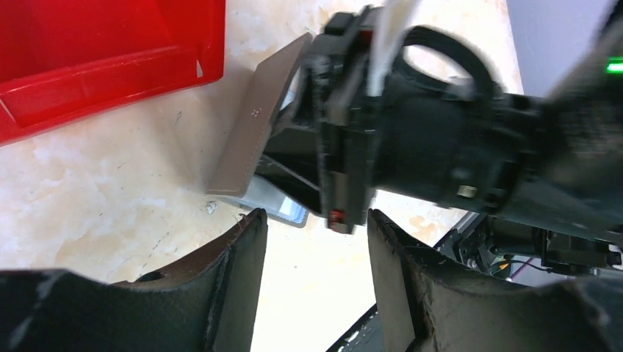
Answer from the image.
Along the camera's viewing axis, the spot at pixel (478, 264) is 43 cm out.
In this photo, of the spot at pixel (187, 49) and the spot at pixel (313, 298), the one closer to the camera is the spot at pixel (187, 49).
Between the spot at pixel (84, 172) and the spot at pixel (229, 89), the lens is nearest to the spot at pixel (84, 172).
